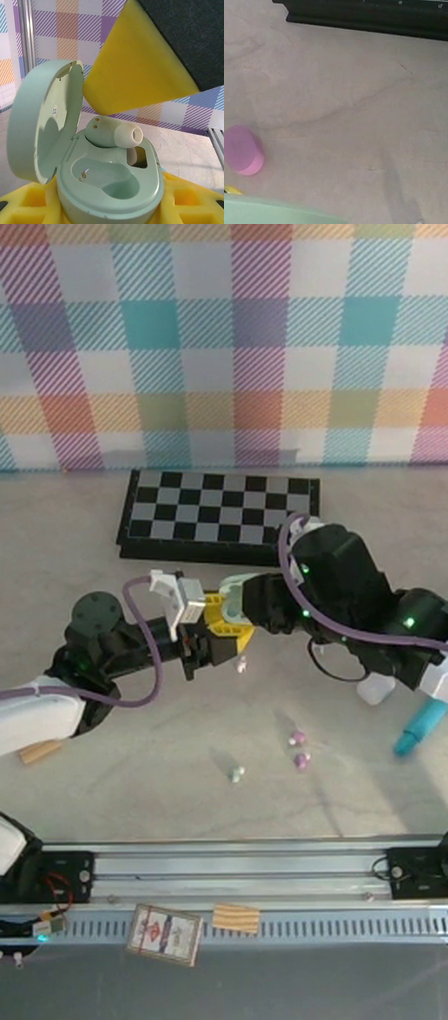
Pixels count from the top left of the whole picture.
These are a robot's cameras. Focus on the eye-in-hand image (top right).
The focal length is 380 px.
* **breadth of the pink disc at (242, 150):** 0.04 m
